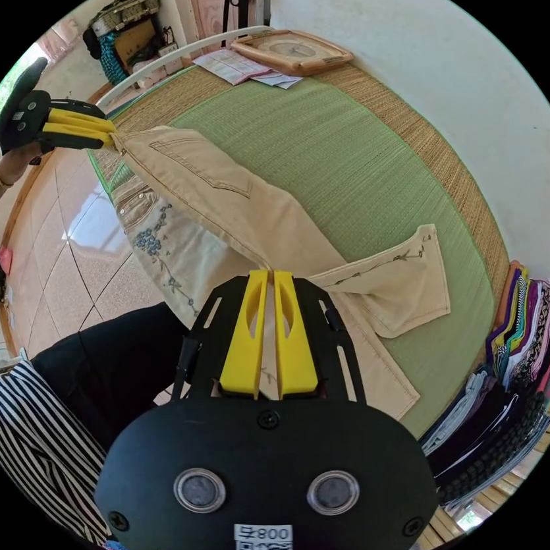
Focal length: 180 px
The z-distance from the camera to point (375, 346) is 0.288 meters.
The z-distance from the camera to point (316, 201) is 0.302 meters.
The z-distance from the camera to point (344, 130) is 0.325 meters.
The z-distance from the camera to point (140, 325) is 0.275 meters.
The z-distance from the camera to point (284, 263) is 0.284 meters.
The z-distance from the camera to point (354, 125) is 0.329 meters.
